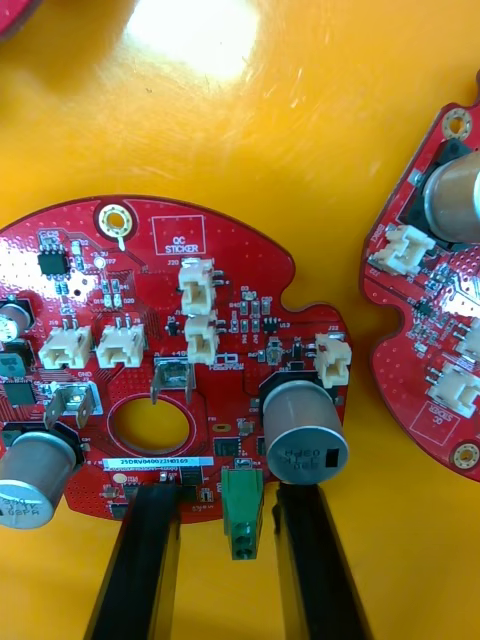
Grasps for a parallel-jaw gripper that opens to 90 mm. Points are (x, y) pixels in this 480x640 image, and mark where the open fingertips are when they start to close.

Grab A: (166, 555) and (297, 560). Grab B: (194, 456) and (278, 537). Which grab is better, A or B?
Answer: B

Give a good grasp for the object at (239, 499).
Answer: [[179, 501], [299, 502]]

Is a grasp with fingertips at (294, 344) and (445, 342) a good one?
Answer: No

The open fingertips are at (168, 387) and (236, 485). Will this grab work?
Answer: No

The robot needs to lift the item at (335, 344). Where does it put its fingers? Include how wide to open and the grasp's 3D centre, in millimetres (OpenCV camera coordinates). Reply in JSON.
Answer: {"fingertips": [[211, 389], [386, 394]], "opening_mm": 38, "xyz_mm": [15, 17, 84]}

